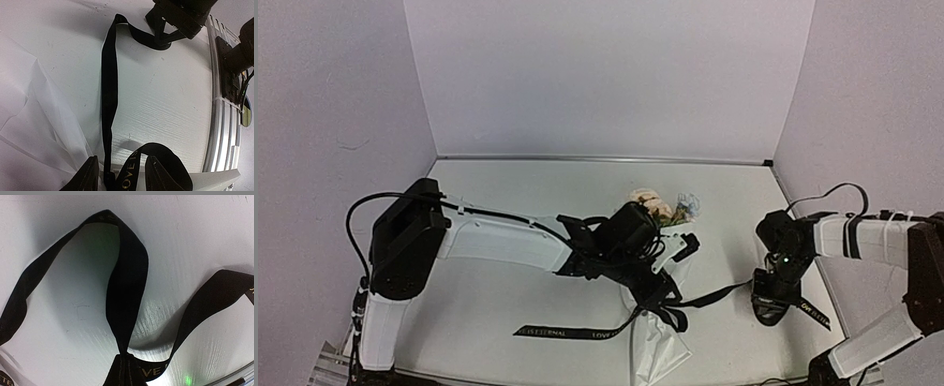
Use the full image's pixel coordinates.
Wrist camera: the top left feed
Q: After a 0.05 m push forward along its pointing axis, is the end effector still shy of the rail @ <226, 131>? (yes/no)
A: yes
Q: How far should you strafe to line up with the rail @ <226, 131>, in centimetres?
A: Roughly 20.4 cm to the right for the rail @ <226, 131>.
